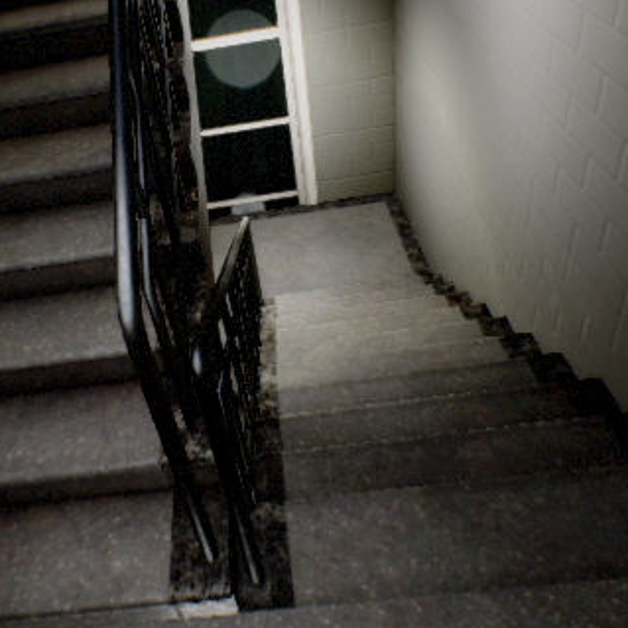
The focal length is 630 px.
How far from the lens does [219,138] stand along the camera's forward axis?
5.92m

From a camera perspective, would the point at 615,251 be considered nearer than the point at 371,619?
No

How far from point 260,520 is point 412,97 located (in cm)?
390

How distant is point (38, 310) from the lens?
212 centimetres

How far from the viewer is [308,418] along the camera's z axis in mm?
2825

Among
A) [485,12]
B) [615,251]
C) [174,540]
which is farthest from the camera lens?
[485,12]

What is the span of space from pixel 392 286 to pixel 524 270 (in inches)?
69.8

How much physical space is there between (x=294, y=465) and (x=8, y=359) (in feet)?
3.63

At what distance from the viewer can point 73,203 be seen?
227cm

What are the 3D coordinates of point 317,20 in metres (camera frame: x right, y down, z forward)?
(0.02, -2.50, 5.09)

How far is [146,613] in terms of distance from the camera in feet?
6.21

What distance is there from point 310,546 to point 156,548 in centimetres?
47

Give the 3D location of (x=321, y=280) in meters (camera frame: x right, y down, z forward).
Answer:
(0.03, -0.33, 5.54)

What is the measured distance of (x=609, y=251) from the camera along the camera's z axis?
259cm

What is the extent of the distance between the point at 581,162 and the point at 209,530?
78.3 inches

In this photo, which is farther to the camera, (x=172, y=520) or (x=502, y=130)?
(x=502, y=130)

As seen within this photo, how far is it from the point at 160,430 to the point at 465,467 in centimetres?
134

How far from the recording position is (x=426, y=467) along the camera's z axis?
2441 millimetres

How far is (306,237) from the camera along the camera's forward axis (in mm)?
5991

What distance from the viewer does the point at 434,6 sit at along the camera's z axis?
4052mm

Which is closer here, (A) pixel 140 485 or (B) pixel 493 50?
(A) pixel 140 485

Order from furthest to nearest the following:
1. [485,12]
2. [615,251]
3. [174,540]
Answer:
[485,12]
[615,251]
[174,540]

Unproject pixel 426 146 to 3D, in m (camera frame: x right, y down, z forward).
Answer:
(0.84, -1.32, 4.92)
